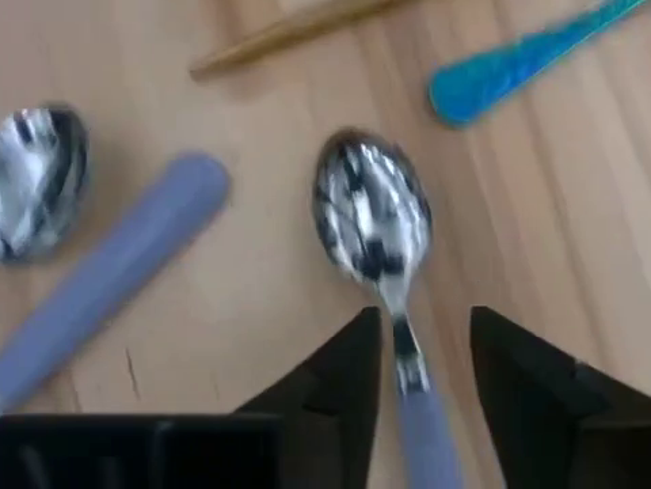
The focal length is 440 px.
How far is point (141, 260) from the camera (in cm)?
13.0
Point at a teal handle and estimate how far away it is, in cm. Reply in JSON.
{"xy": [472, 83], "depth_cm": 14.8}
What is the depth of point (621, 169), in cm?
15.4
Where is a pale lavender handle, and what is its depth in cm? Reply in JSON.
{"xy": [181, 203], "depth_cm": 13.3}
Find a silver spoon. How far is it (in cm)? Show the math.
Pixel: (27, 169)
Edges: (23, 110), (23, 261)
Size in the image = 261 − 110 = 151 px
True size ≈ 4.1 cm
Distance = focal length × true size ÷ size in the image = 440 × 4.1 ÷ 151 = 11.9 cm
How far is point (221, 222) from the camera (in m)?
0.138
